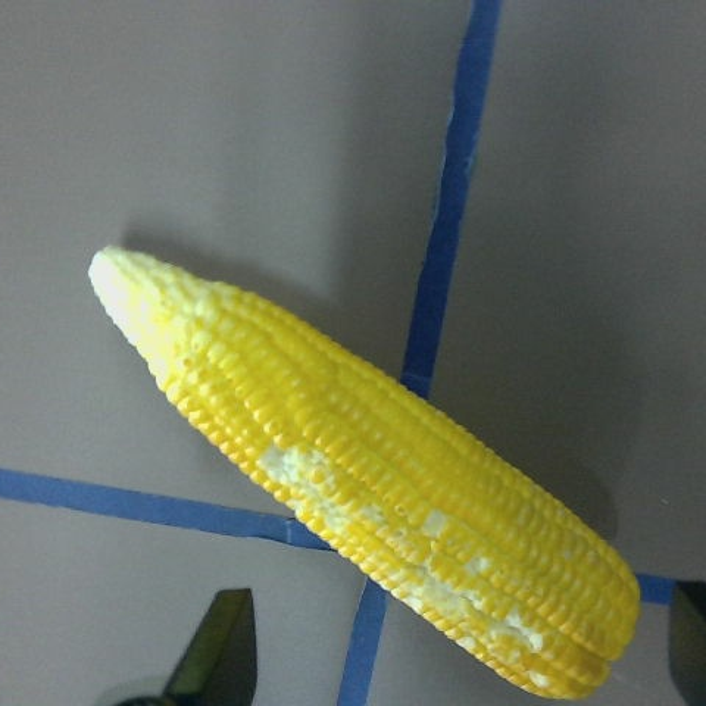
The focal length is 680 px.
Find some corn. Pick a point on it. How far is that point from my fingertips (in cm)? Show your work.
Where the fingertips would meet: at (456, 600), depth: about 16.0 cm
Corn: at (444, 522), depth: about 18.1 cm
Forward = object depth - fingertip depth = 18.1 - 16.0 = 2.1 cm
Right of the fingertips: about -0.2 cm
Down from the fingertips: about -1.3 cm
Distance = sqrt(forward^2 + right^2 + down^2) = sqrt(2.1^2 + (-0.2)^2 + (-1.3)^2) = 2.5 cm
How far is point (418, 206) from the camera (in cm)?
21.5
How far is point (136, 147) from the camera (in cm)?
20.8
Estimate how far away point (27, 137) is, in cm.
20.6
